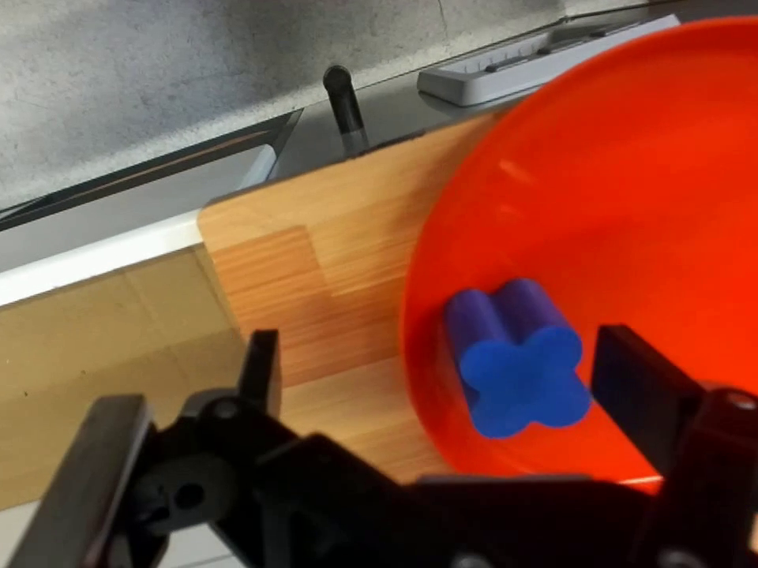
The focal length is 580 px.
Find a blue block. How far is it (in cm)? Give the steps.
Position in the image: (518, 370)
Edges: (501, 287), (533, 424)
Size in pixels = √((533 − 501)² + (424 − 287)²) = 141 px
Real size ≈ 4.6 cm
Depth = focal length × real size / size in pixels = 580 × 4.6 / 141 = 18.9 cm
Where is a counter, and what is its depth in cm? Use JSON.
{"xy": [342, 268], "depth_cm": 20.9}
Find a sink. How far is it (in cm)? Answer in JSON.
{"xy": [16, 285], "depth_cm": 22.8}
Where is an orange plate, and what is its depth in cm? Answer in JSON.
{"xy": [704, 237], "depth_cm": 19.4}
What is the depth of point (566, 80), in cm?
16.6
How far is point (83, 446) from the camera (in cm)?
10.1
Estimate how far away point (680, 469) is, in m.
0.089
